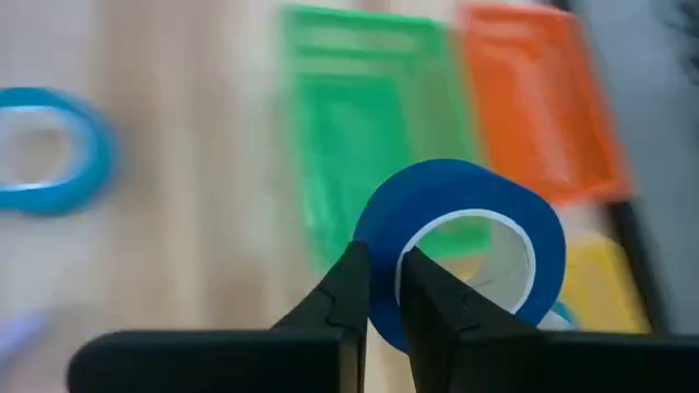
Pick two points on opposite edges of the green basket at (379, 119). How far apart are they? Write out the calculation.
Physical size: about 11.7 cm
Opposite edges: (292, 140), (468, 112)
Apparent size = sqrt((468 - 292)^2 + (140 - 112)^2) = 178 px
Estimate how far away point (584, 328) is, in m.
0.264
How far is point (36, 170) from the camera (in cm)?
18.8
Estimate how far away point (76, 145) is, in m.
0.197
